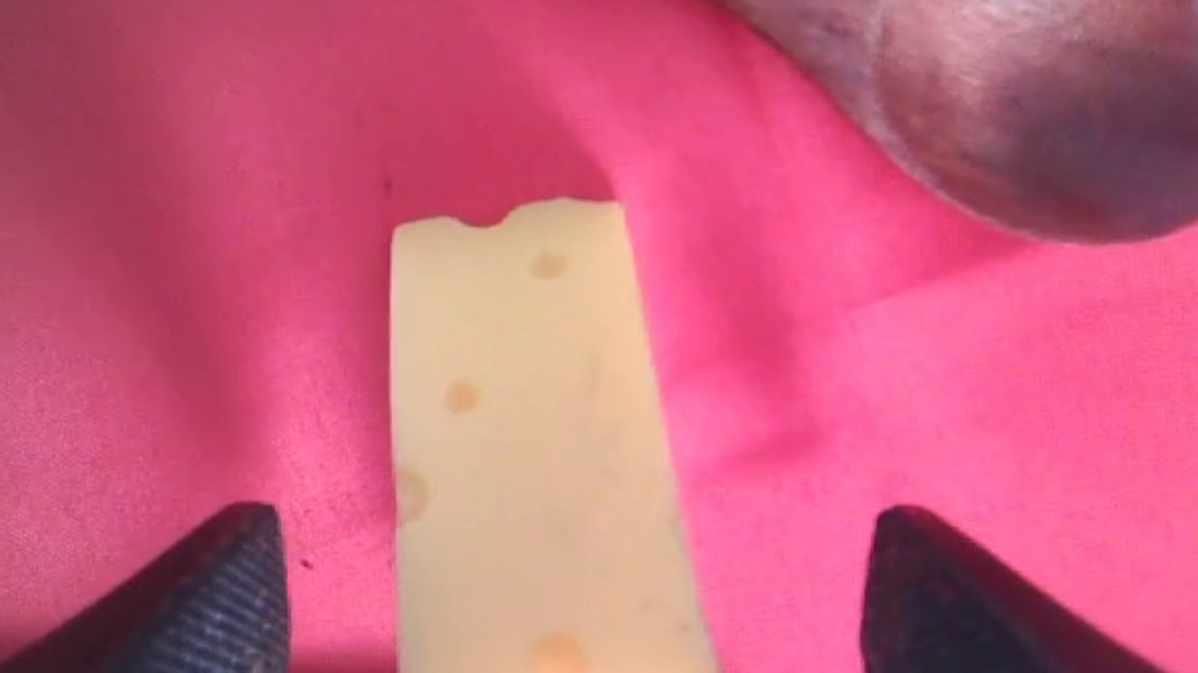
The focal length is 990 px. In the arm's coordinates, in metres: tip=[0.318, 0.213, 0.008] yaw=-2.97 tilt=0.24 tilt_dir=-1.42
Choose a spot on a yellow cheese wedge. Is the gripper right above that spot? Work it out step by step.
Yellow cheese wedge: pixel (551, 629)
Spot straight below the gripper: (585, 578)
Offset right in the picture ≈ -0.005 m
Offset up in the picture ≈ 0.003 m
Picture right, in the arm's axes = (cos(yaw), sin(yaw)) = (cos(-2.97), sin(-2.97)) = (-0.985, -0.171)
Picture up, in the arm's axes = (-sin(yaw), cos(yaw)) = (0.171, -0.985)
Move = offset right × picture right + offset up × picture up = -0.005 × (-0.985, -0.171) + 0.003 × (0.171, -0.985) = (0.005, -0.002) m
Goal = tip + move = (0.318, 0.213) + (0.005, -0.002) = (0.323, 0.211) m
Length of the move = √(0.005² + (-0.002)²) = 0.005 m
Lined up (within 0.02 m)? 0.005 < 0.02, so yes
